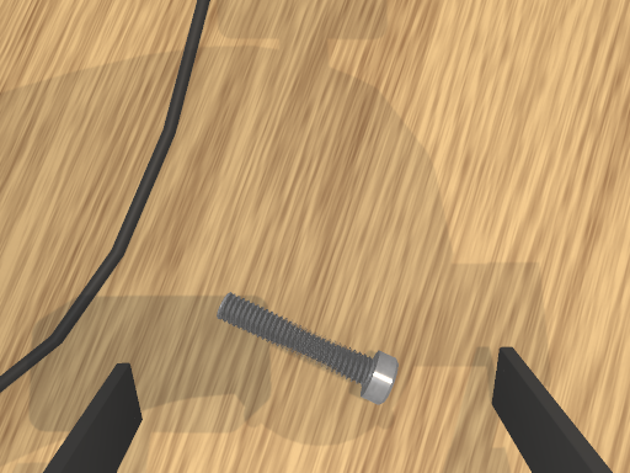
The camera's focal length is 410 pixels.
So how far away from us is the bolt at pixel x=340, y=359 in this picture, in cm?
About 10.4 cm.
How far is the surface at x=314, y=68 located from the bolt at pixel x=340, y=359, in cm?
Best guess: 8.5 cm.
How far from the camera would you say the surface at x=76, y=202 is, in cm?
Maybe 12.3 cm.
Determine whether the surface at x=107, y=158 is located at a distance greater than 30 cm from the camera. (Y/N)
N
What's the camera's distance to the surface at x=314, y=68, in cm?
Looks like 12.6 cm.
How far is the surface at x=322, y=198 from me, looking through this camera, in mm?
Its depth is about 120 mm.
